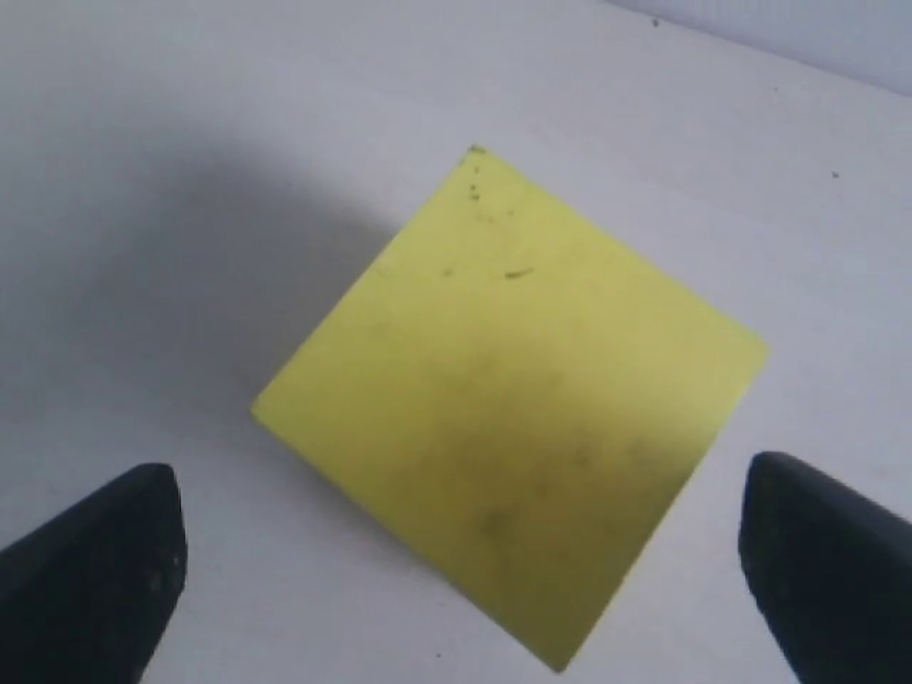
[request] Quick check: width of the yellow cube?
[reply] The yellow cube: about 58 mm.
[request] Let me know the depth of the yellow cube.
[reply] It's roughly 107 mm from the lens.
